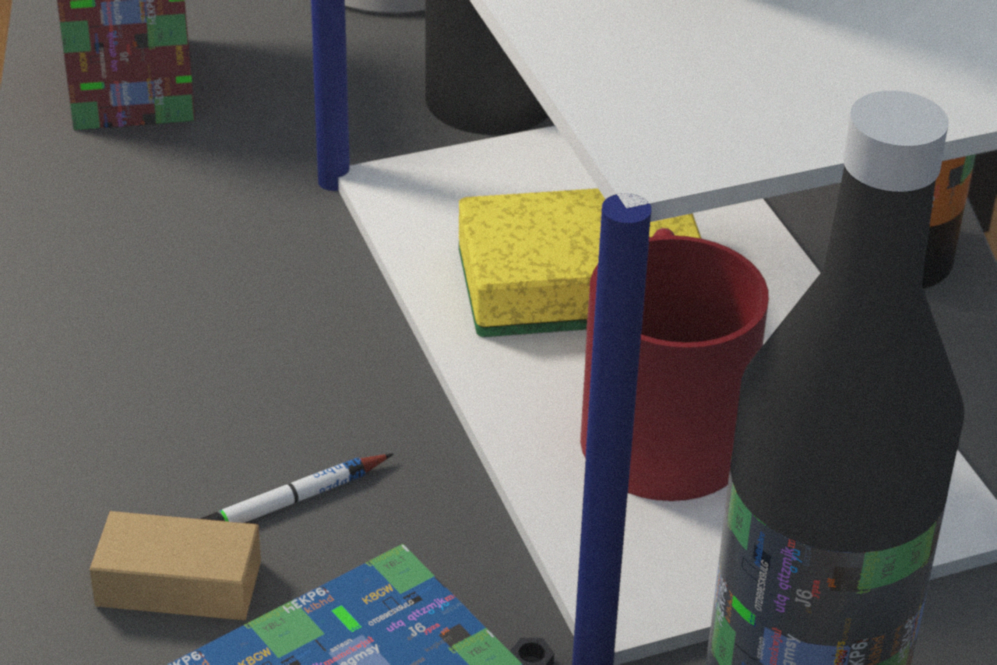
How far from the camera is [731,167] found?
0.749 meters

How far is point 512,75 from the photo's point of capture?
1.152 m

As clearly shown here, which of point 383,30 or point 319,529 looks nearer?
point 319,529

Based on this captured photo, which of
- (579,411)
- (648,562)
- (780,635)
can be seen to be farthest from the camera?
(579,411)

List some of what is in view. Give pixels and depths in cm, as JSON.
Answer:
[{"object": "pen", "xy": [297, 490], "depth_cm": 94.7}, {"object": "bottle", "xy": [846, 427], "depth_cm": 69.9}]

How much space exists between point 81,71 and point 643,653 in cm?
47.1

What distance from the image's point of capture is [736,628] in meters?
0.776

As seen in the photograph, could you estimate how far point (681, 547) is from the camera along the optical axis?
92.4 cm

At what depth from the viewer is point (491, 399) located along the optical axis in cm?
99.5

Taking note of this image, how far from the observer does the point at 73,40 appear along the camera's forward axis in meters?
1.134

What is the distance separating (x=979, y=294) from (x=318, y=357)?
33.2 cm

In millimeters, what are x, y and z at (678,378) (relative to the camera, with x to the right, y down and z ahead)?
(75, 19, 900)

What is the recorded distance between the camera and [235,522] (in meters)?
0.935

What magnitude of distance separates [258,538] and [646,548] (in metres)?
0.166

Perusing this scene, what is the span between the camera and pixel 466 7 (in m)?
1.126

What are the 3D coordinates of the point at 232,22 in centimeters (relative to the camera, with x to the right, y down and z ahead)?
(-15.6, -18.2, 125.8)

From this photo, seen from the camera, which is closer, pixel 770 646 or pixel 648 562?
pixel 770 646

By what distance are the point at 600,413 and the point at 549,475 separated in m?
0.181
